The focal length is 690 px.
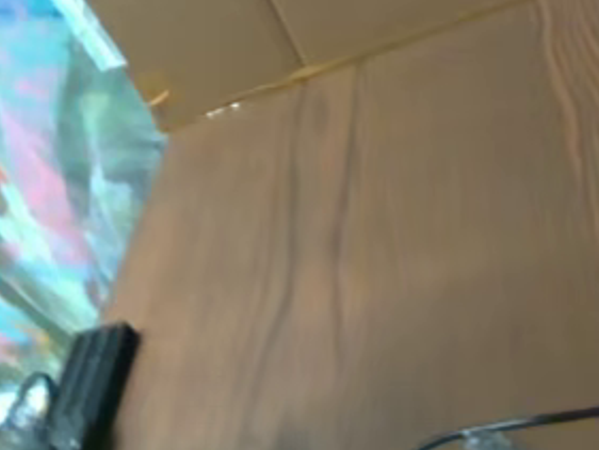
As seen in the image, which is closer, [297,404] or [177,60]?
[297,404]

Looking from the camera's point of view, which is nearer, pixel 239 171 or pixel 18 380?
pixel 239 171

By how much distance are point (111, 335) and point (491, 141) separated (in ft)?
1.233

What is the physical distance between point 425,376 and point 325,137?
0.334 meters

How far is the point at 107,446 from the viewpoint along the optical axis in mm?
544

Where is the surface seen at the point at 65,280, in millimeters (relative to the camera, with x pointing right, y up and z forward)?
(-405, -96, 1162)

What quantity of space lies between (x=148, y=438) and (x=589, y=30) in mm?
533

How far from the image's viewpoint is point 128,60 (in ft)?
2.833

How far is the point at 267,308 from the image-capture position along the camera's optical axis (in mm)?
580

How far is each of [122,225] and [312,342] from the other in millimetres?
608

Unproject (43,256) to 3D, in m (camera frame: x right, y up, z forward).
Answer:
(-0.431, -0.054, 1.133)

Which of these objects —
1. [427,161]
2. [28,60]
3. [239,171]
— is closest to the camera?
[427,161]

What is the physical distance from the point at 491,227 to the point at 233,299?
0.739 ft

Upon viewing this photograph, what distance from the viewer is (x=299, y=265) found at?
60.4 centimetres

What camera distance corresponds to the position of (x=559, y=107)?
1.987 feet

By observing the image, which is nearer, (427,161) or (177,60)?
(427,161)

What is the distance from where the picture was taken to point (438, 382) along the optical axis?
0.456 metres

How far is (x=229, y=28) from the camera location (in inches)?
32.27

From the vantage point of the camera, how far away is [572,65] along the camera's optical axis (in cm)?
63.8

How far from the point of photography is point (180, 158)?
0.847 metres

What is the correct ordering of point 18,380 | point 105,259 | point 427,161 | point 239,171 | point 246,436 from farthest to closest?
point 18,380 > point 105,259 > point 239,171 > point 427,161 > point 246,436

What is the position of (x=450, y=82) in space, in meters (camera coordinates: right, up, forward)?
(0.147, 0.140, 0.705)

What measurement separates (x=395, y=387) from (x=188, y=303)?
23.7 cm
